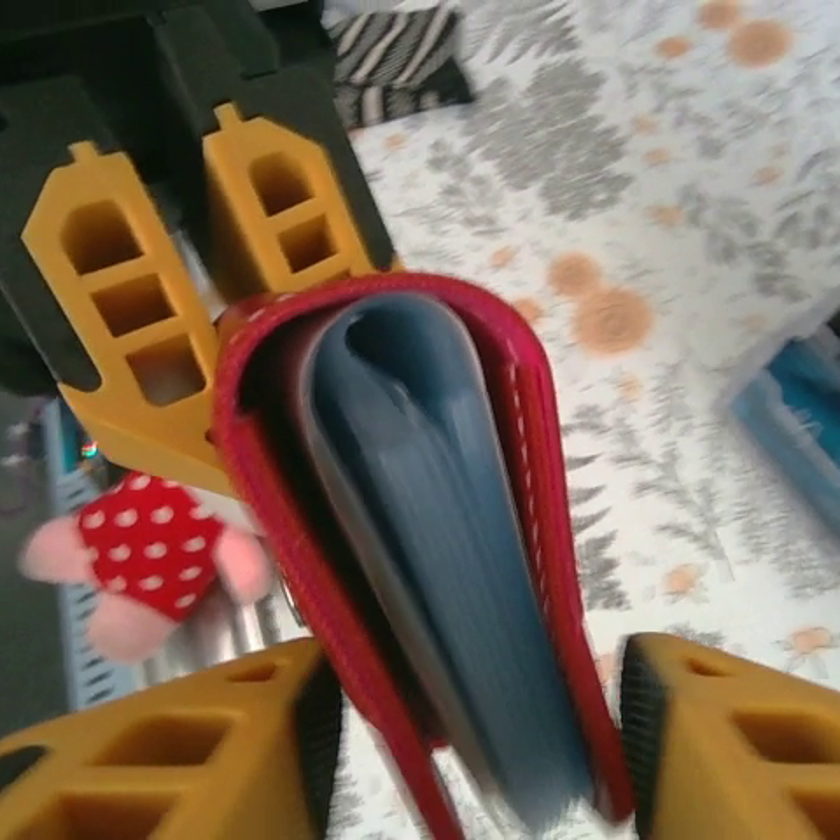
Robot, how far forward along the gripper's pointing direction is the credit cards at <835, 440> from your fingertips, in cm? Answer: about 20.8 cm
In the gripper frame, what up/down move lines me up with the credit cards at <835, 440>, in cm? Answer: down by 7.5 cm
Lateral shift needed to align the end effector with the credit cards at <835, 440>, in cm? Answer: right by 16.3 cm
